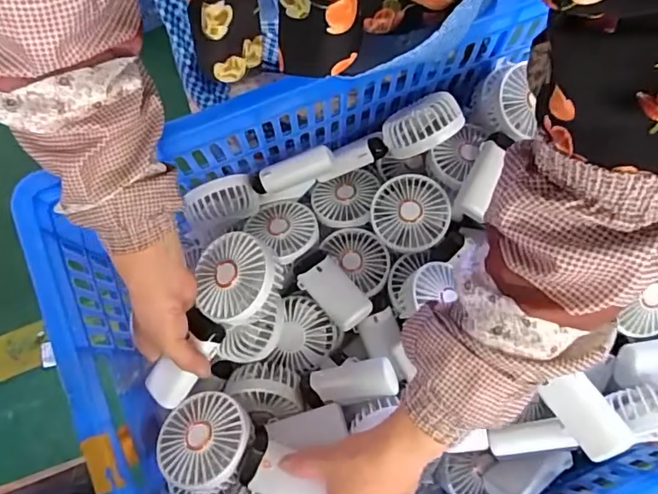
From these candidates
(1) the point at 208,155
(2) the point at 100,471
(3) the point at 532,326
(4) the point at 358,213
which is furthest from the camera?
(4) the point at 358,213

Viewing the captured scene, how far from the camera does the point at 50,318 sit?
0.446 m

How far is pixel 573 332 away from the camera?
1.040ft

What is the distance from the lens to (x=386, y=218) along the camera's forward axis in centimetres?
59.5

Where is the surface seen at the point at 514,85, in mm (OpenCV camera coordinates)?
(203, -177, 575)

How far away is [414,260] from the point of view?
1.994 ft

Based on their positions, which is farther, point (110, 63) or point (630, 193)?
point (110, 63)

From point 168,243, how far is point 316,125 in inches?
8.73

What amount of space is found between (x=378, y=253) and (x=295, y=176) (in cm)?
13.6

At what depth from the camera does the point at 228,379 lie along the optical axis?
55.2 cm

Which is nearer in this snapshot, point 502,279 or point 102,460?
point 502,279

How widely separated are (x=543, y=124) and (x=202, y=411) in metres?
0.385

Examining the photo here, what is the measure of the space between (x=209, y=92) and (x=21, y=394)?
2.974 ft

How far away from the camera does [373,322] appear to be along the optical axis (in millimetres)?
587

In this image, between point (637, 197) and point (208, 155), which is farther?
point (208, 155)

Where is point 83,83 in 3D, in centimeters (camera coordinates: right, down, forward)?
(-16.6, -11.1, 35.4)

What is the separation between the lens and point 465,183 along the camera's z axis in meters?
0.575

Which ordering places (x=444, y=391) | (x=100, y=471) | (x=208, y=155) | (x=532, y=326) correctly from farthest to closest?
(x=208, y=155) > (x=100, y=471) > (x=444, y=391) > (x=532, y=326)

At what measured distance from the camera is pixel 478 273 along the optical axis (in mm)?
355

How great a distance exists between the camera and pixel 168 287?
45.3 centimetres

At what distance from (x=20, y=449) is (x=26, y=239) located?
984mm

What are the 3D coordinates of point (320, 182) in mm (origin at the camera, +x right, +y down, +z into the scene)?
(-11, -80, 647)

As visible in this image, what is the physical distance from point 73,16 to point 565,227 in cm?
31.1
